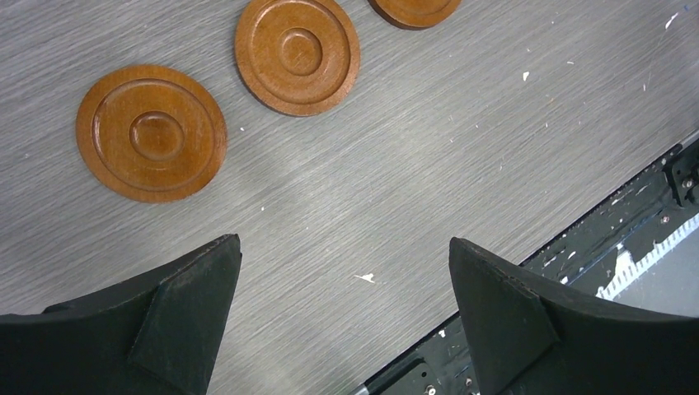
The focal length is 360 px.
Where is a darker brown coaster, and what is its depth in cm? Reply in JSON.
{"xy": [149, 123], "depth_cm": 28.5}
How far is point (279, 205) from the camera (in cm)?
33.1
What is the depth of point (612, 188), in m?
0.451
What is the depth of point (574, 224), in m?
0.442
